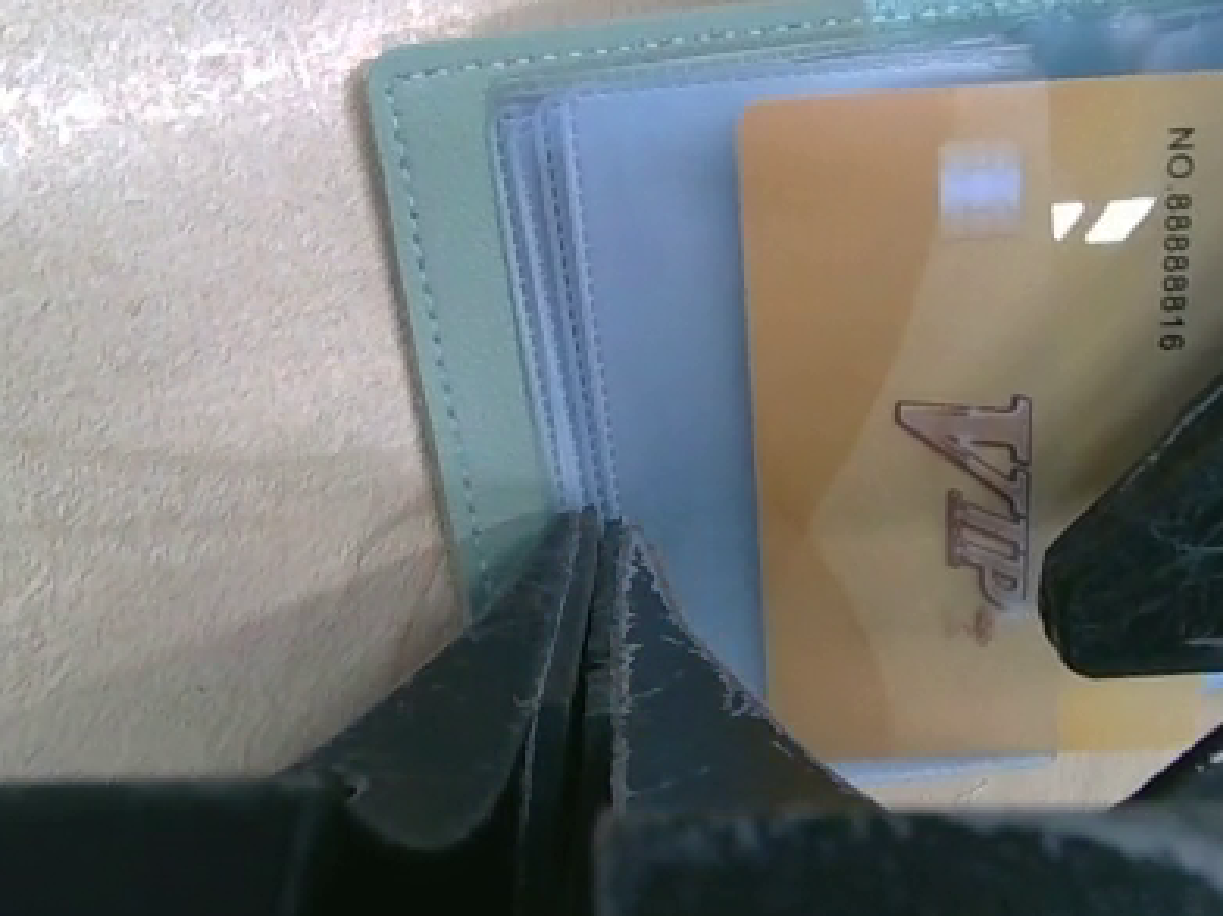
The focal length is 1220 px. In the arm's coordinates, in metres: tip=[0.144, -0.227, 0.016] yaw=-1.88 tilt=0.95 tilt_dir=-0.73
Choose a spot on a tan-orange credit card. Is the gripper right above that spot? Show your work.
Tan-orange credit card: at (996, 267)
Going straight down, the gripper lands at: (574, 541)
Error right in the picture ≈ 0.029 m
Error up in the picture ≈ 0.033 m
Picture right, in the arm's axes = (cos(yaw), sin(yaw)) = (cos(-1.88), sin(-1.88)) = (-0.304, -0.953)
Picture up, in the arm's axes = (-sin(yaw), cos(yaw)) = (0.953, -0.304)
Move = error right * picture right + error up * picture up = 0.029 * (-0.304, -0.953) + 0.033 * (0.953, -0.304) = (0.023, -0.038) m
Target = tip + move = (0.144, -0.227) + (0.023, -0.038) = (0.167, -0.265) m
Distance to move = sqrt(0.023^2 + (-0.038)^2) = 0.044 m
Lined up (within 0.02 m)? 0.044 >= 0.02, so no
